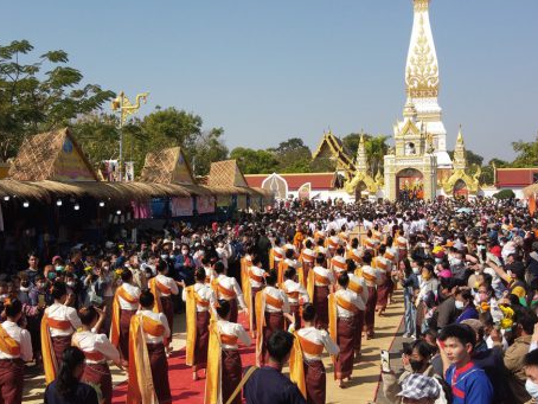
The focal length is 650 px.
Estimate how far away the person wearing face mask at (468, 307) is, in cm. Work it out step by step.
Endpoints: (461, 288), (461, 322)
Actual size ≈ 37.9 cm
Apparent size = 322 - 288 = 34 px
Depth = focal length * actual size / apparent size = 650 * 37.9 / 34 = 724.6 cm
